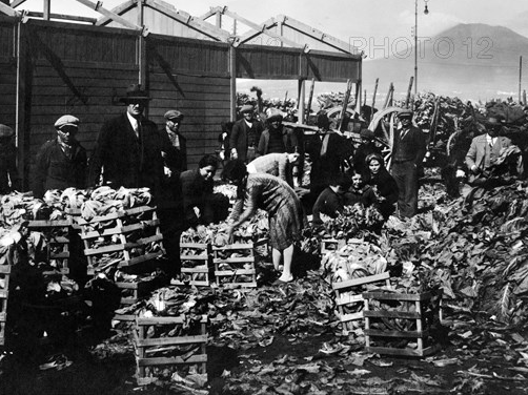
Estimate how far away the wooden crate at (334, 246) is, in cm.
857.8
